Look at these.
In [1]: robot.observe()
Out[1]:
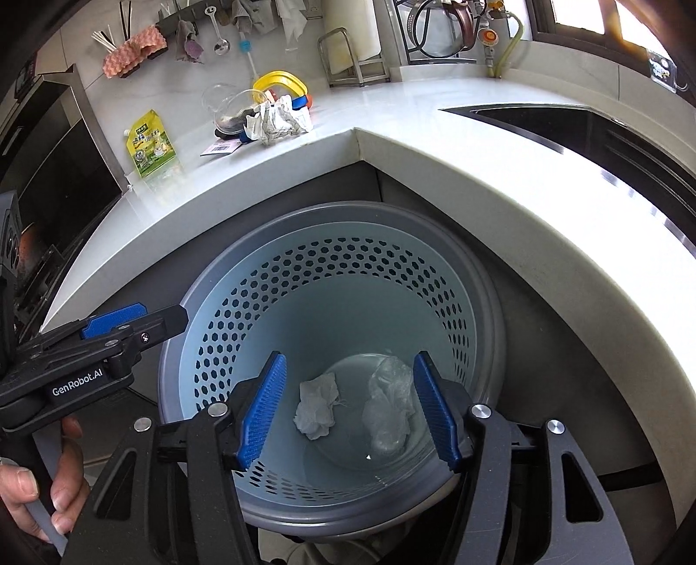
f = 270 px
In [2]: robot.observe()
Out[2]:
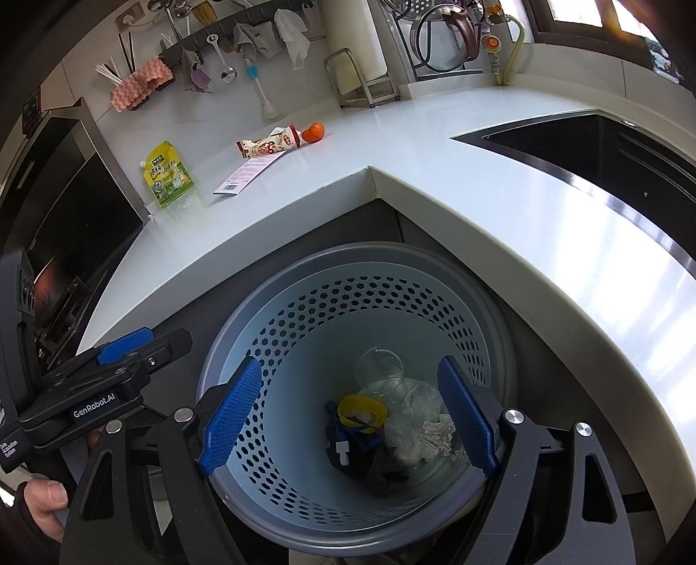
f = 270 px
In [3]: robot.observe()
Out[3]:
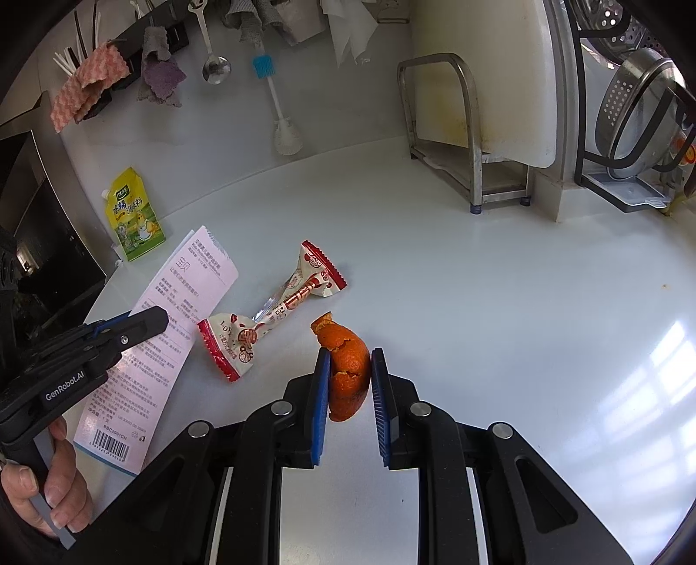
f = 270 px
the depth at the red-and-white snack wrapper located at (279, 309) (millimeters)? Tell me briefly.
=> Roughly 188 mm.
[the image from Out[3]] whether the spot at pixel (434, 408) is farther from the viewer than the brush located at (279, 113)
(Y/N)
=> N.
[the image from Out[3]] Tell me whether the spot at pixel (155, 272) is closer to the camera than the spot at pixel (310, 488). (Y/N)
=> N.
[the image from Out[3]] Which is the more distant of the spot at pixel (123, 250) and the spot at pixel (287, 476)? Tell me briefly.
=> It's the spot at pixel (123, 250).
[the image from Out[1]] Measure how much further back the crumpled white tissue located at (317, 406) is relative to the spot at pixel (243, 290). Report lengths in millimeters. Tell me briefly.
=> It's 87 mm farther away.
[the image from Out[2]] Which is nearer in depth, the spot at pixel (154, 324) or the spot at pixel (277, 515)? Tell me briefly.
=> The spot at pixel (277, 515) is closer to the camera.
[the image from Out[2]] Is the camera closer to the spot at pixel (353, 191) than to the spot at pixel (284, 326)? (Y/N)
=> Y.
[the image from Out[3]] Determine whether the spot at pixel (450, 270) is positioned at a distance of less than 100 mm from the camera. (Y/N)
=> N.
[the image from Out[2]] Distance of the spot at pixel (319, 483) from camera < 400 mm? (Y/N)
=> Y.
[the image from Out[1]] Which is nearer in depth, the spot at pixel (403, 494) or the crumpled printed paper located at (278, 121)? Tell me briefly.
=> The nearer one is the spot at pixel (403, 494).
